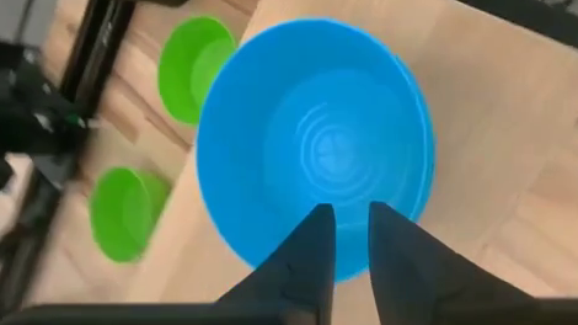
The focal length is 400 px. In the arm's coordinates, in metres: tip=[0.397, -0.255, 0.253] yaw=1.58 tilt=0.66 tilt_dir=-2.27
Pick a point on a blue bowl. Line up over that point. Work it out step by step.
Blue bowl: pixel (315, 131)
Where the gripper would land: (445, 197)
Offset right in the image ≈ -0.067 m
Offset up in the image ≈ 0.037 m
Image right, in the arm's axes = (cos(yaw), sin(yaw)) = (cos(1.58), sin(1.58)) = (-0.009, 1.000)
Image up, in the arm's axes = (-sin(yaw), cos(yaw)) = (-1.000, -0.009)
Move = offset right × image right + offset up × image up = -0.067 × (-0.009, 1.000) + 0.037 × (-1.000, -0.009) = (-0.036, -0.067) m
Target = tip + move = (0.397, -0.255) + (-0.036, -0.067) = (0.361, -0.322) m
Length of the move = √((-0.036)² + (-0.067)²) = 0.076 m
Lined up before moving (within 0.02 m)? 0.076 ≥ 0.02, so no
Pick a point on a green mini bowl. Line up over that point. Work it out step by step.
Green mini bowl: pixel (198, 49)
Where the gripper would land: (445, 197)
Offset right in the image ≈ -0.300 m
Offset up in the image ≈ 0.155 m
Image right, in the arm's axes = (cos(yaw), sin(yaw)) = (cos(1.58), sin(1.58)) = (-0.009, 1.000)
Image up, in the arm's axes = (-sin(yaw), cos(yaw)) = (-1.000, -0.009)
Move = offset right × image right + offset up × image up = -0.300 × (-0.009, 1.000) + 0.155 × (-1.000, -0.009) = (-0.152, -0.301) m
Target = tip + move = (0.397, -0.255) + (-0.152, -0.301) = (0.245, -0.556) m
Length of the move = √((-0.152)² + (-0.301)²) = 0.337 m
Lined up before moving (within 0.02 m)? 0.337 ≥ 0.02, so no
